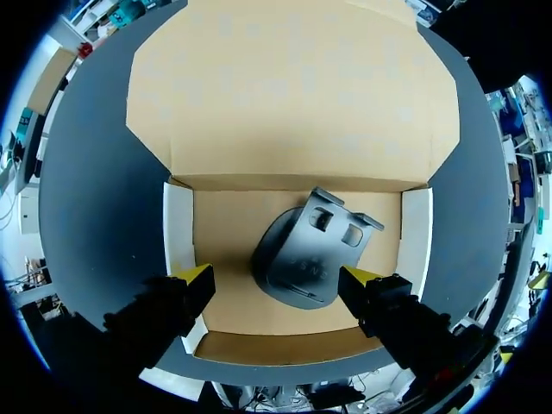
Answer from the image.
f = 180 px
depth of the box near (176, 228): 11.0 cm.
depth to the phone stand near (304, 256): 11.9 cm.
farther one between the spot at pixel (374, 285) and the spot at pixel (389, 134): The spot at pixel (389, 134).
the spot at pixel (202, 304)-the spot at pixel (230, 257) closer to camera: The spot at pixel (202, 304).
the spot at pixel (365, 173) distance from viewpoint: 9.8 cm.
